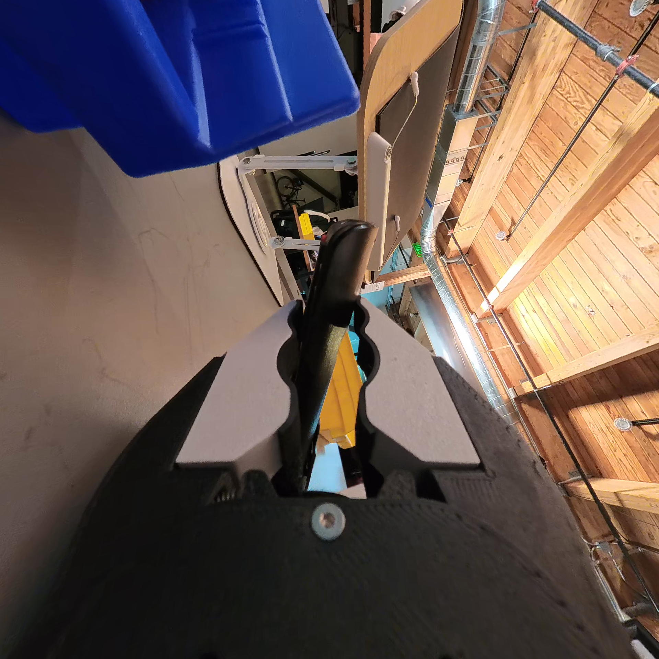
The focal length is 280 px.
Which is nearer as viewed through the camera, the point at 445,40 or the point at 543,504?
the point at 543,504

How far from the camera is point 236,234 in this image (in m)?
0.293

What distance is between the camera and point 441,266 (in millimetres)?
4615

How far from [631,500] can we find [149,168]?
4.150 metres

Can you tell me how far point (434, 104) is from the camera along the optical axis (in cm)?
40.7

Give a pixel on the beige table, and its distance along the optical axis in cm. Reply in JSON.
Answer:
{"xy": [89, 303], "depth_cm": 9.0}

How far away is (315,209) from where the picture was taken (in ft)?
11.035

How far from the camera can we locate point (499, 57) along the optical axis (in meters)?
3.276

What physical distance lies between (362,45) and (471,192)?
10.432 feet

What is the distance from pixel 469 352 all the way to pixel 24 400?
4.527 meters

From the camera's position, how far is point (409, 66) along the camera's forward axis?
0.962 feet

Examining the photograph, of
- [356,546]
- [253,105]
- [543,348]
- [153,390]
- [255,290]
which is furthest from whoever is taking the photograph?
[543,348]

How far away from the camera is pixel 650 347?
214.2cm

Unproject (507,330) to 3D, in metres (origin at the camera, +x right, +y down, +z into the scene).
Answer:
(2.802, 0.019, 4.354)

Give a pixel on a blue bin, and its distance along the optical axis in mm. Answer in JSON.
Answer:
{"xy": [171, 78], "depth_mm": 69}

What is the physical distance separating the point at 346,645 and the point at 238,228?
32.6cm

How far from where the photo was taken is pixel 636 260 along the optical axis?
7.829ft

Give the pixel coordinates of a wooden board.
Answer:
(403, 117)

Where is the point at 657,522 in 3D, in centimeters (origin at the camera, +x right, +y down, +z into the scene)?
(324.6, 191.1, 273.7)

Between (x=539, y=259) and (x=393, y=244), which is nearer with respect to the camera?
(x=393, y=244)
